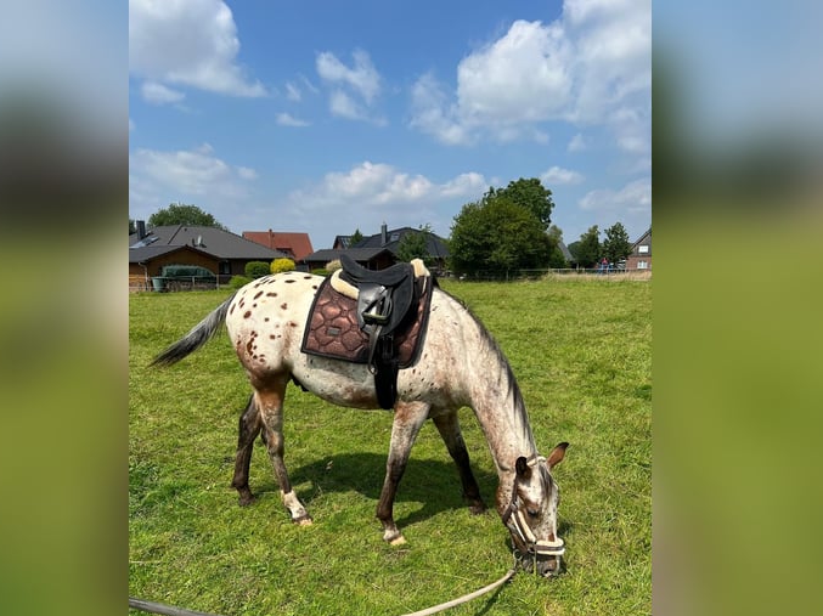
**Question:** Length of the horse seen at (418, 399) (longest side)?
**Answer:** about 2.2 m

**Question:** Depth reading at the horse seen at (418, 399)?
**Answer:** about 3.2 m

